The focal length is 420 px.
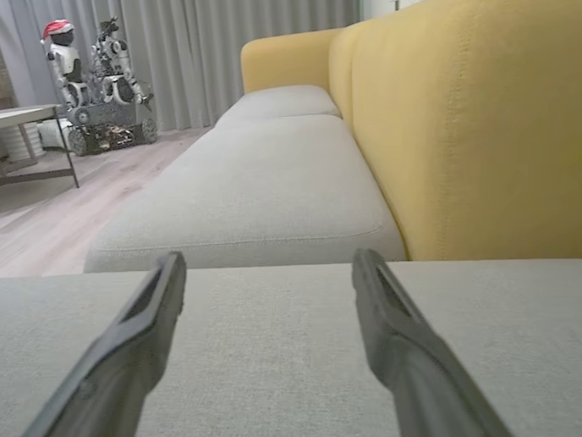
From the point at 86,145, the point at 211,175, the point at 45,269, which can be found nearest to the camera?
the point at 211,175

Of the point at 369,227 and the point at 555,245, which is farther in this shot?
the point at 369,227

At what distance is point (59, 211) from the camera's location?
1.971 m

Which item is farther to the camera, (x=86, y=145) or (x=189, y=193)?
(x=86, y=145)

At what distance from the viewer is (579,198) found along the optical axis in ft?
1.868

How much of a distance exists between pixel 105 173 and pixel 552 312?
2634 millimetres

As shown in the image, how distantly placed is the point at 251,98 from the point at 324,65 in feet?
2.063

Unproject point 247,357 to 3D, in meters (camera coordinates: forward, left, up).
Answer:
(0.343, 0.036, -0.116)

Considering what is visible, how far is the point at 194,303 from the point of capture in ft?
1.413

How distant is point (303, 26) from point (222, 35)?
0.692 metres

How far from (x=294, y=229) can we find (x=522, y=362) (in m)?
0.414

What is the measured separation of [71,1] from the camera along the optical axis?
11.447 feet

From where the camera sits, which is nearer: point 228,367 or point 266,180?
point 228,367

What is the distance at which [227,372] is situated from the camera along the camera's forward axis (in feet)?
1.079

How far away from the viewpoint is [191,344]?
0.366 metres

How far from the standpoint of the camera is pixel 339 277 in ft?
1.543

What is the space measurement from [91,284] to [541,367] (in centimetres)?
48.1

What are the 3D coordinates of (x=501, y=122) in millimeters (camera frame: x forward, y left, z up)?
(539, -262, 120)

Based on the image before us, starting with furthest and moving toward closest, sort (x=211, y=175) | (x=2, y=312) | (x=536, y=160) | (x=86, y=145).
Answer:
(x=86, y=145) > (x=211, y=175) > (x=536, y=160) > (x=2, y=312)

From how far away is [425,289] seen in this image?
431 mm

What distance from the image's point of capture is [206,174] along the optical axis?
94.7 cm

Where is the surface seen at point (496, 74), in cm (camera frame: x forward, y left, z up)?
(52.4, -24.8, 17.5)

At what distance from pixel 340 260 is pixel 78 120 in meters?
3.172
